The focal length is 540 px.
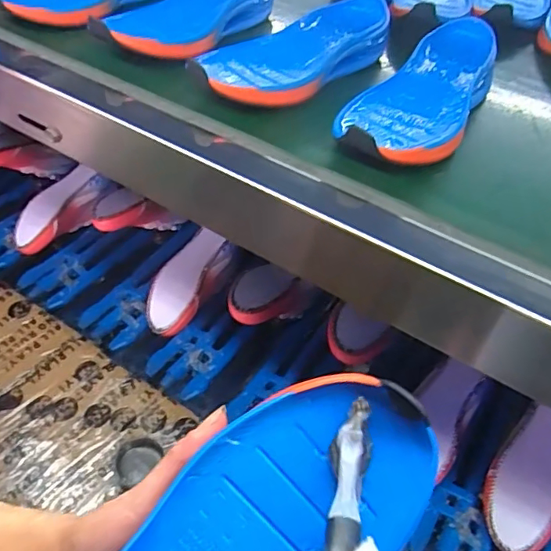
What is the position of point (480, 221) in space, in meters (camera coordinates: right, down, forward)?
(0.167, -0.044, 0.434)

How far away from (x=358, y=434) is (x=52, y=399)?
1.889ft

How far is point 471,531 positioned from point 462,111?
49.7 centimetres

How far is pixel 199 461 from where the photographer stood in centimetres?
27.3

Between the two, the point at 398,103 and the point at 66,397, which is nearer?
the point at 398,103

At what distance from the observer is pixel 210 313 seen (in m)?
0.84

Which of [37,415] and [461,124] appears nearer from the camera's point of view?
[461,124]

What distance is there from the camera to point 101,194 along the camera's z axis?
92.7 cm

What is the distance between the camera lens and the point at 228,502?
0.27m

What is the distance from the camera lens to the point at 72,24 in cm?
58.3

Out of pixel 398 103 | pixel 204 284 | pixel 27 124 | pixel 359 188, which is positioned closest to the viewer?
pixel 359 188

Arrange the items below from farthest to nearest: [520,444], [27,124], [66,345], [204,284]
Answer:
[204,284]
[66,345]
[520,444]
[27,124]

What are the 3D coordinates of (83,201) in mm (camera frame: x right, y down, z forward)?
(-331, -127, 921)

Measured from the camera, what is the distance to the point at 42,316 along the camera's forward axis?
78.2 cm

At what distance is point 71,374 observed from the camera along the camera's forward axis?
2.376 feet

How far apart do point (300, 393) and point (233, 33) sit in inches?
18.71

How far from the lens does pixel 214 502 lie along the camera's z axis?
26.8 centimetres

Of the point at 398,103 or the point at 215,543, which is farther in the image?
the point at 398,103

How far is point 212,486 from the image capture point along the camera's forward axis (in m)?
0.27

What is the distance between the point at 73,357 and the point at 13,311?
0.13 meters

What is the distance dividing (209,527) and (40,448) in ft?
1.56

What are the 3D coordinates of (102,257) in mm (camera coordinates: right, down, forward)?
(-299, -30, 923)

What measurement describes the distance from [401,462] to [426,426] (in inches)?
0.84
